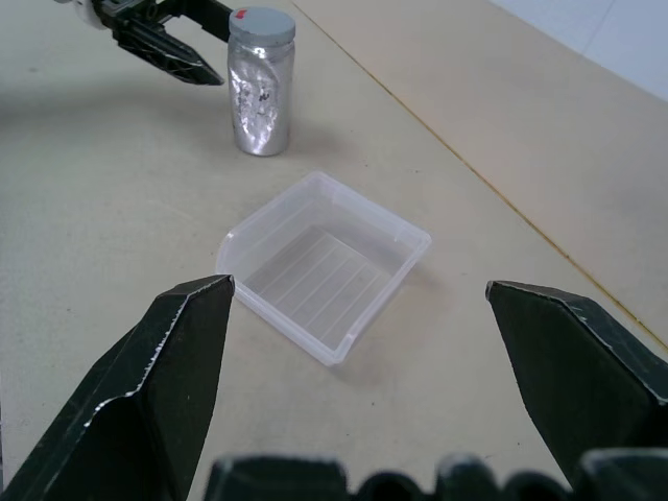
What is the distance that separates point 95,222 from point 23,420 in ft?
0.481

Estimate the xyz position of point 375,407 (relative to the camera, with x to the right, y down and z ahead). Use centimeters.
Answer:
(2.8, 9.4, 24.5)

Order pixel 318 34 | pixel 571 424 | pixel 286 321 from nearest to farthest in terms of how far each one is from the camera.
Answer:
pixel 571 424 → pixel 286 321 → pixel 318 34

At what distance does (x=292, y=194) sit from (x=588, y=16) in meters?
0.643

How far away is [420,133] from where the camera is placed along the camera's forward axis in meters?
0.438

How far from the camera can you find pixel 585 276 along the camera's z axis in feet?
1.100

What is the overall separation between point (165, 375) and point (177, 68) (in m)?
0.332

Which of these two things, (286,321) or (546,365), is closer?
(546,365)

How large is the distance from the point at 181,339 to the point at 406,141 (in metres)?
0.393

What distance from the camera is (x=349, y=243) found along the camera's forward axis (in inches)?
12.82

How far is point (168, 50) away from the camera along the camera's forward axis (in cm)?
32.4

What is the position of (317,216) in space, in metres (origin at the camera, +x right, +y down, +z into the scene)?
(-0.009, -0.026, 0.329)

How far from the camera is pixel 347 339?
9.47 inches

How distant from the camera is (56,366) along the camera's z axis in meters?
0.235

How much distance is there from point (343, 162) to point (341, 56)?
0.706 feet

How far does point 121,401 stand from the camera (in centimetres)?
5.7

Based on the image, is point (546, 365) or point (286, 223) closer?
point (546, 365)

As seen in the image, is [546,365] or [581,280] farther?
[581,280]

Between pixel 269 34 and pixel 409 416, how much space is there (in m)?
0.278

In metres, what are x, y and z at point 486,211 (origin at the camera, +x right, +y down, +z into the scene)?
(0.143, -0.034, 0.372)

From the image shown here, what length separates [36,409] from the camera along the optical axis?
8.57 inches

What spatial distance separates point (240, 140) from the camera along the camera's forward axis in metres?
0.371

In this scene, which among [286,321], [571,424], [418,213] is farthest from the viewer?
[418,213]
